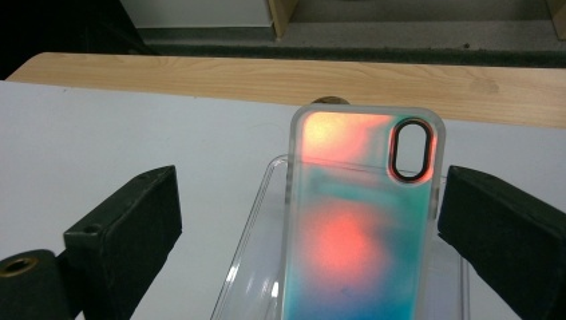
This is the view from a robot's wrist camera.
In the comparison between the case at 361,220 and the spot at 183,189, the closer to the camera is the case at 361,220.
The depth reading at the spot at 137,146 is 0.30 m.
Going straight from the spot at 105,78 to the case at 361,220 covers 0.44 m.
